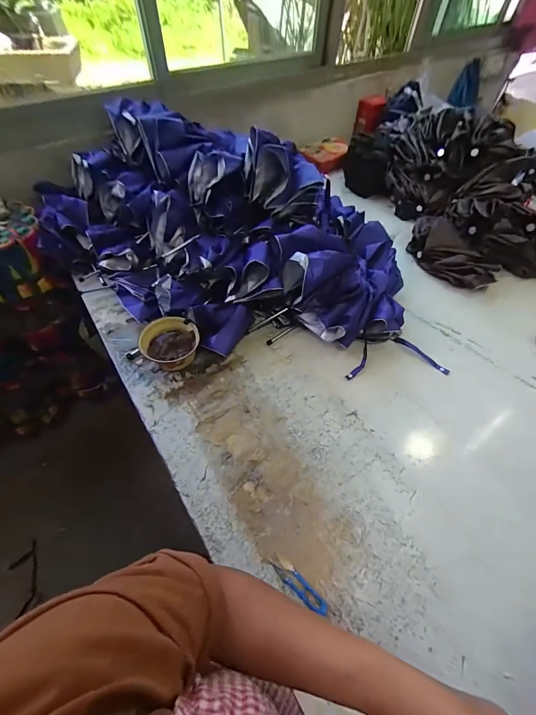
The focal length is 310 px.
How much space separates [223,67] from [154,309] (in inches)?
39.09

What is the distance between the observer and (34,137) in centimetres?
106.0

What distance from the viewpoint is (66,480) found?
55.20 inches

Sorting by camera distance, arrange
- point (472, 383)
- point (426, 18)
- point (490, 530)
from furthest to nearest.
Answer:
point (426, 18) > point (472, 383) > point (490, 530)

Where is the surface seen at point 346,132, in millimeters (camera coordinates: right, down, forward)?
(405, -1155, 1587)

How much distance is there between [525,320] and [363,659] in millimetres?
953

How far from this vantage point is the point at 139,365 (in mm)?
785

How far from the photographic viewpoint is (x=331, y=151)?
141.5 cm

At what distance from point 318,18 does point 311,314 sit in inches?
50.79

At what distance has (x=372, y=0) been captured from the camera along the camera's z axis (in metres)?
1.780

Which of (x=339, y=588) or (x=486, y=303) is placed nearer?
(x=339, y=588)

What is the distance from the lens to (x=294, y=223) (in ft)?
2.819

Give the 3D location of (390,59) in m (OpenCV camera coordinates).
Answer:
(0.582, -1.423, 1.474)

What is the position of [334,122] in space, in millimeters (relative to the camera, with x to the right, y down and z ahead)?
(329, -1166, 1531)

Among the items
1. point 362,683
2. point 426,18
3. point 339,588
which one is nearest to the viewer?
point 362,683

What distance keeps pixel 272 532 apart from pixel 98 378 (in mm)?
1181

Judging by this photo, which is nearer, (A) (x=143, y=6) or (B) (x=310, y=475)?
(B) (x=310, y=475)

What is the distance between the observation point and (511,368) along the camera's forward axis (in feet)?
2.640

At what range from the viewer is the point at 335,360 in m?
0.813

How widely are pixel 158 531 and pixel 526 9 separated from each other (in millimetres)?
3523

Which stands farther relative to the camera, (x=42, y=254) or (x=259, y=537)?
(x=42, y=254)

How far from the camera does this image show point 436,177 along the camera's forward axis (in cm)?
112.2

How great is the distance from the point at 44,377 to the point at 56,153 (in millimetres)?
827
